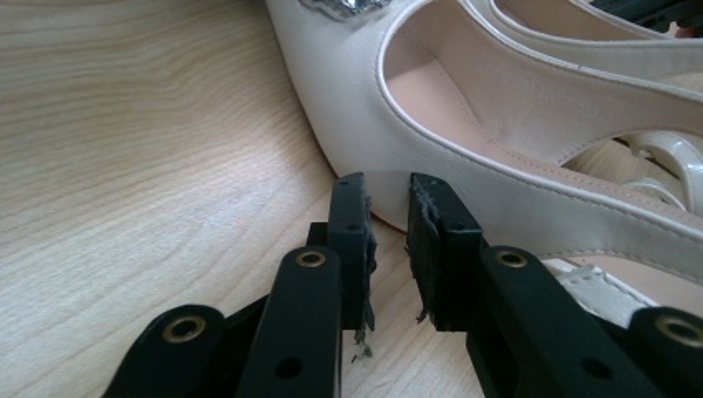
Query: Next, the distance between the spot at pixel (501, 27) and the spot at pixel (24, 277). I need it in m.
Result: Around 0.169 m
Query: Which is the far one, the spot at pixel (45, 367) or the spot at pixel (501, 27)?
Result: The spot at pixel (501, 27)
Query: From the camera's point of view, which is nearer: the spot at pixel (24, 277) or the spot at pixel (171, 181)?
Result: The spot at pixel (24, 277)
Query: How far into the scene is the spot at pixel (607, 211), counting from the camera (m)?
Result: Around 0.079 m
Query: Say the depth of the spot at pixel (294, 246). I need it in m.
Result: Around 0.116 m
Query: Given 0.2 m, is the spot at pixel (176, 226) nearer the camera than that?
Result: Yes
